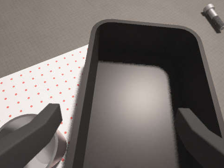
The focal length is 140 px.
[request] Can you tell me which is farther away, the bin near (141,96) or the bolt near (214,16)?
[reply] bolt
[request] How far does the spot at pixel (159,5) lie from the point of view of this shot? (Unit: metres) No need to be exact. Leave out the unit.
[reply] 0.40
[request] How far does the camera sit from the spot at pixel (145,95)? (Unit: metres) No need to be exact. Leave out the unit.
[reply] 0.27
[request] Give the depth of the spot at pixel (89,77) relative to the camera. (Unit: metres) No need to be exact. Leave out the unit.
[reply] 0.20
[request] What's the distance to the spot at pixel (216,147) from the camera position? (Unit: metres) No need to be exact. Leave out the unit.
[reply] 0.07
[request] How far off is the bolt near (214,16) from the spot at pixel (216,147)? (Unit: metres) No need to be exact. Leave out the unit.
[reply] 0.42
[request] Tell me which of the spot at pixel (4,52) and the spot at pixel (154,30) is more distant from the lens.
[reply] spot at pixel (4,52)
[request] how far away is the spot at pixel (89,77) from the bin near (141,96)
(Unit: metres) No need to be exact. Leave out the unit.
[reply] 0.12
